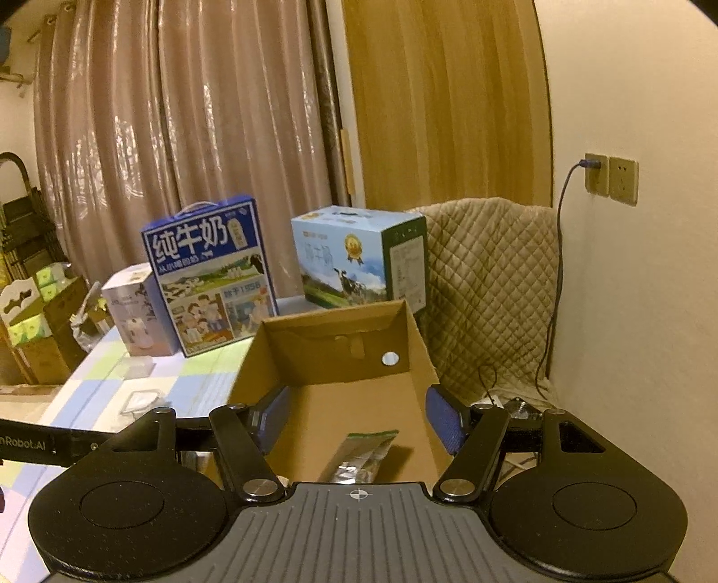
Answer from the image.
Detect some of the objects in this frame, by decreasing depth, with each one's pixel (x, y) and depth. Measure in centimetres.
- beige quilted chair cover: [493, 262]; 74.9 cm
- blue milk carton box: [347, 256]; 61.4 cm
- white pink box: [136, 306]; 57.7 cm
- blue milk carton box: [208, 263]; 57.6 cm
- wall power socket: [596, 180]; 55.4 cm
- open cardboard box: [368, 368]; 50.8 cm
- wall power socket: [623, 172]; 46.5 cm
- silver plastic packet: [358, 459]; 31.8 cm

